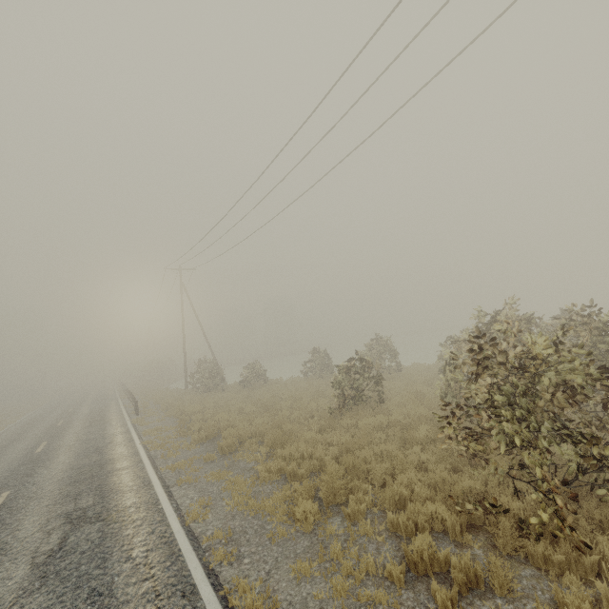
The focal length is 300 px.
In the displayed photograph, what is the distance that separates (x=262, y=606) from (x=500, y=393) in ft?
16.6

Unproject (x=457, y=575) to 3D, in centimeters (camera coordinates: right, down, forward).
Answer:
(195, 345, 388)

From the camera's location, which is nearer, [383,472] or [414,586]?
[414,586]

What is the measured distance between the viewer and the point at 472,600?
12.4 feet

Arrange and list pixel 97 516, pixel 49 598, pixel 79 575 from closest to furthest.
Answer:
pixel 49 598 < pixel 79 575 < pixel 97 516

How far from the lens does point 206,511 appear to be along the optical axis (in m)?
6.65

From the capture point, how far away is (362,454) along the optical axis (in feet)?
25.9

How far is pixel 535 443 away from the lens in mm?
4570

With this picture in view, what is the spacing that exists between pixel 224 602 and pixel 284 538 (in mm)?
1540

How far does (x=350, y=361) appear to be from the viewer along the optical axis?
1316 cm

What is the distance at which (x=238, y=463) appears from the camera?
30.5ft

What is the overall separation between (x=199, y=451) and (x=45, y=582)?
6.18m

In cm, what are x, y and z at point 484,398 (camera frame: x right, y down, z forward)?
(321, 167, 541)

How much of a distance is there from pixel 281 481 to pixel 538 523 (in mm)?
5326

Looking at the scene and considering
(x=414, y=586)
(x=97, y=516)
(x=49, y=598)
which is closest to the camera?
(x=414, y=586)

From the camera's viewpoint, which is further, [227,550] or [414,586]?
[227,550]

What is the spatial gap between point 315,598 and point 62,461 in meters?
11.9

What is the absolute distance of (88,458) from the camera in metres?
11.4

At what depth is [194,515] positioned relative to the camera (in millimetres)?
6469

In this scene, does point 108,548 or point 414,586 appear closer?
point 414,586
